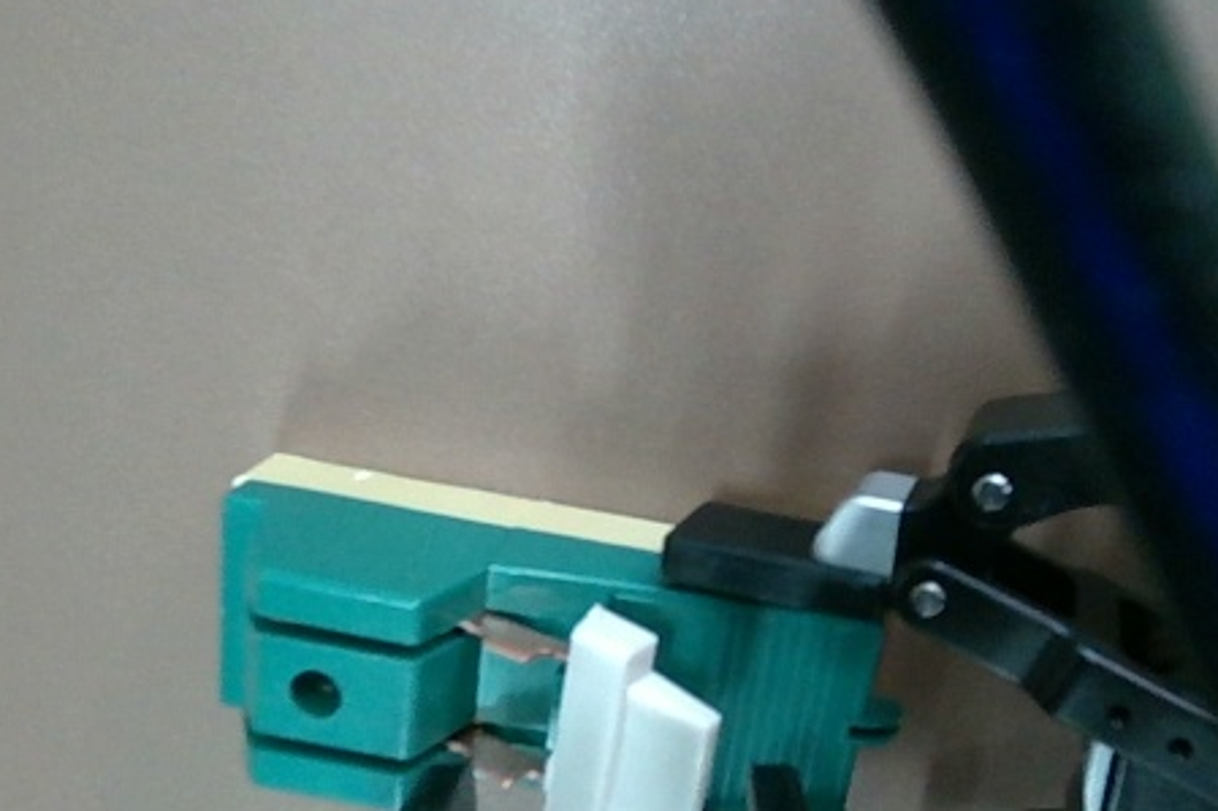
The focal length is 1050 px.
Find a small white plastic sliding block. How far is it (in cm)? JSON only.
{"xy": [630, 760], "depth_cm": 16.3}
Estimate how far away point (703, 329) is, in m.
0.188
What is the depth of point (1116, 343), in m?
0.123
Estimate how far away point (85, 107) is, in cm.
18.8
